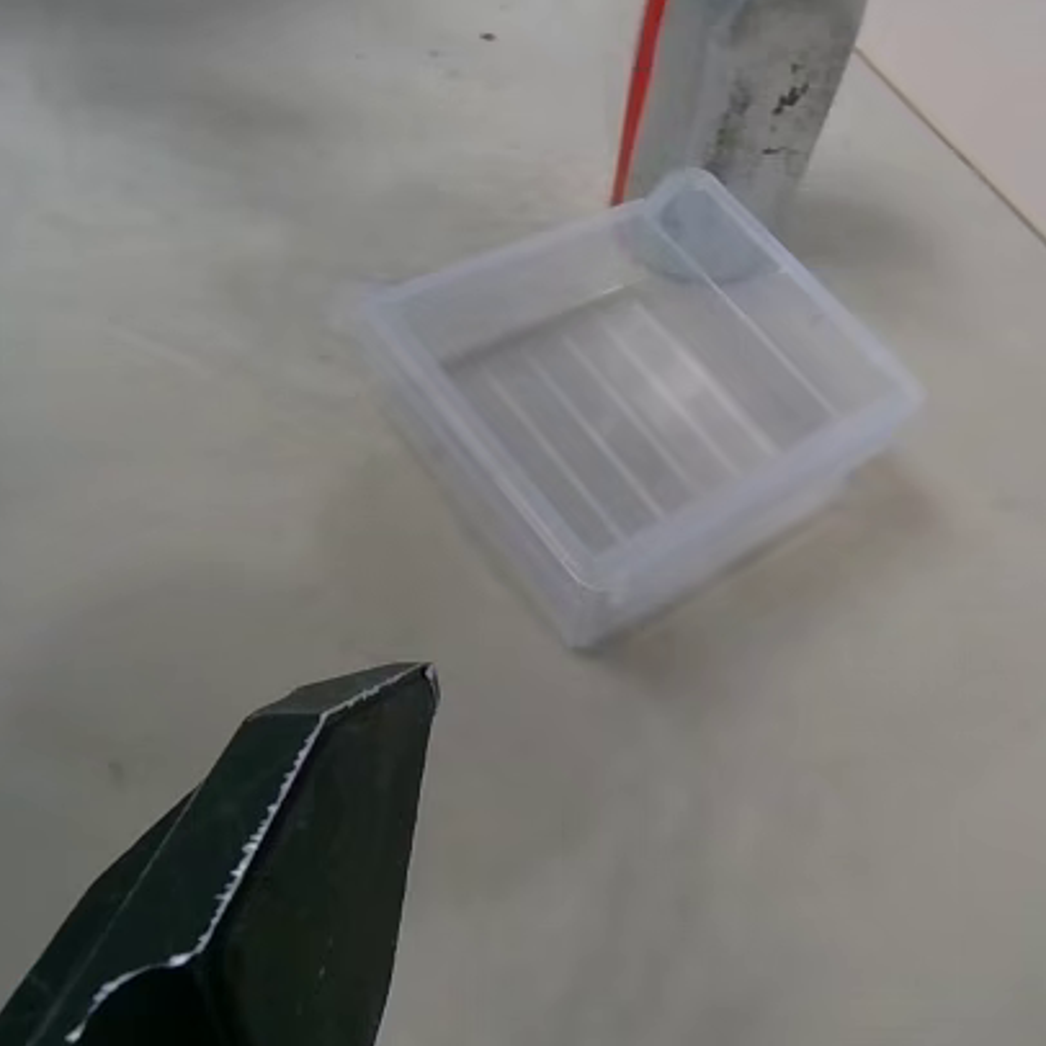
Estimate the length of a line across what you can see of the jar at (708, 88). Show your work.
Physical size ≈ 5.4 cm
Opposite edges: (631, 77), (830, 107)
Size in pixels = √((830 - 631)² + (107 - 77)²) = 201 px
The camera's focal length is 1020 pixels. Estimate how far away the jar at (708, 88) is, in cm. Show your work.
Depth = focal length · physical size / size in pixels = 1020 · 5.4 / 201 = 27.4 cm
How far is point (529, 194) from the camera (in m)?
0.304
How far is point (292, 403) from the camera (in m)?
0.250
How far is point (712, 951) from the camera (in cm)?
20.5
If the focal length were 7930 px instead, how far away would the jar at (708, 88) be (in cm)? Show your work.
Depth = focal length · physical size / size in pixels = 7930 · 5.4 / 201 = 213.0 cm
